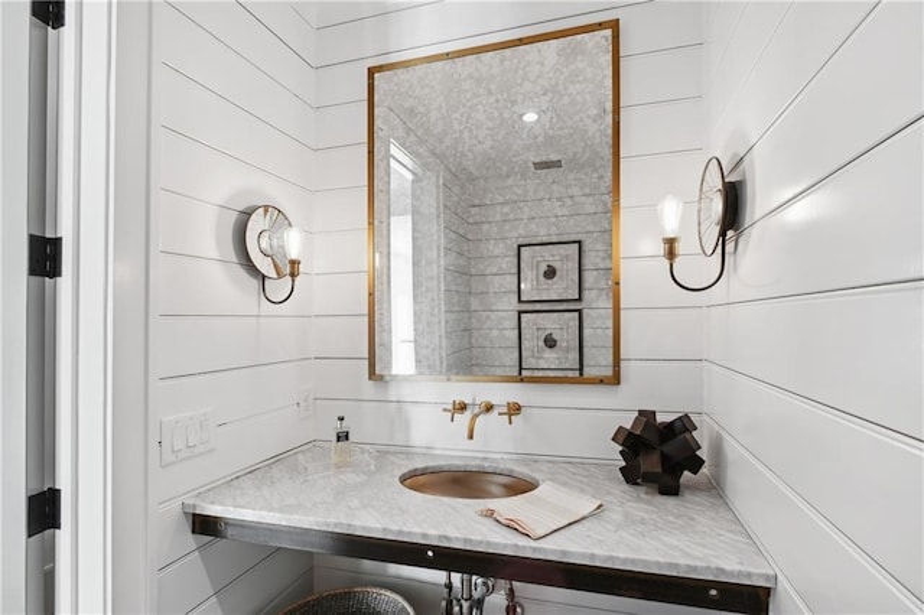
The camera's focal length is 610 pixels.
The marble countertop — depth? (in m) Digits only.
1.46
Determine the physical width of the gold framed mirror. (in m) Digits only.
0.82
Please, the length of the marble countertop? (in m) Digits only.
1.43
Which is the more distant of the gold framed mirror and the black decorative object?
gold framed mirror
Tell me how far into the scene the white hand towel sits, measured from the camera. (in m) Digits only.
1.52
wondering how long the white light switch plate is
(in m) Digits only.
0.17
